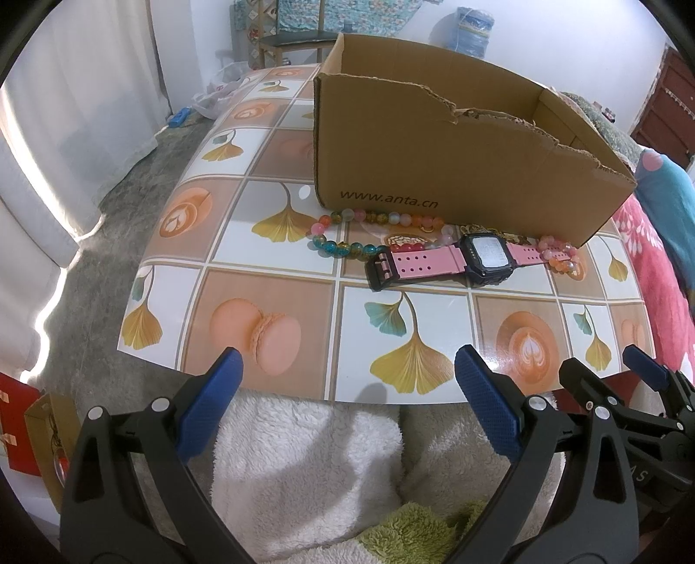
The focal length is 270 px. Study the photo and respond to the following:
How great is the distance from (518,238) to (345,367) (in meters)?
0.209

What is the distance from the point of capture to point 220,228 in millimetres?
210

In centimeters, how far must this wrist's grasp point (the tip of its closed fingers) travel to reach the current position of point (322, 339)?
4.4

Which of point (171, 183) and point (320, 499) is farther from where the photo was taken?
point (171, 183)

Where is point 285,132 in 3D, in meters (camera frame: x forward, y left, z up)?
(0.288, 0.079, 0.178)

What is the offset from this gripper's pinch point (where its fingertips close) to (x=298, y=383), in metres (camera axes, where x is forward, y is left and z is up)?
(0.024, 0.031, -0.031)

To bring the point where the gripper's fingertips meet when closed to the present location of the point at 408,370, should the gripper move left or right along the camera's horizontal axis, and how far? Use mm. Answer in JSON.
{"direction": "right", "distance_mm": 38}

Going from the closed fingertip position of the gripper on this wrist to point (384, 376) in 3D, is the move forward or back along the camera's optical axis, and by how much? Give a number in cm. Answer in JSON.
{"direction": "forward", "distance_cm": 3.0}

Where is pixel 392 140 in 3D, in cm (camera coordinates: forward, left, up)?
(16.1, -2.9, 9.2)

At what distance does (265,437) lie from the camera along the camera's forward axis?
0.136 meters

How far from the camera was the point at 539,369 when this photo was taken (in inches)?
6.49

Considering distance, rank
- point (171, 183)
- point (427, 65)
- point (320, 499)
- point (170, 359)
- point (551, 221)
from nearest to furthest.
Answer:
point (320, 499), point (170, 359), point (551, 221), point (427, 65), point (171, 183)

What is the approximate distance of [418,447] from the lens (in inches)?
5.49

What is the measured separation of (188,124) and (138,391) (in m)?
1.373

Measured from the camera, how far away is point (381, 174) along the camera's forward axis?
0.187m

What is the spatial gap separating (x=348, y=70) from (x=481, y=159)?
24.1cm

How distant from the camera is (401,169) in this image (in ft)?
0.598

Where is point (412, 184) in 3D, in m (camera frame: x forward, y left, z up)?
(0.194, -0.048, 0.072)

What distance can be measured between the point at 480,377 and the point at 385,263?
112mm

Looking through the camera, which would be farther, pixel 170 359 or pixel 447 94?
pixel 447 94

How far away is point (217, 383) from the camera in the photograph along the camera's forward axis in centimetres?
8.6

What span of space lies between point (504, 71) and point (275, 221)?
14.66 inches

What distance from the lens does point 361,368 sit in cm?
16.3

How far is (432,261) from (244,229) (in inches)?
6.06

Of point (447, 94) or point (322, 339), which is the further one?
point (447, 94)

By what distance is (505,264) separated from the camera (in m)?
0.187

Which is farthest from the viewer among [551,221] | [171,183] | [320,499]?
[171,183]
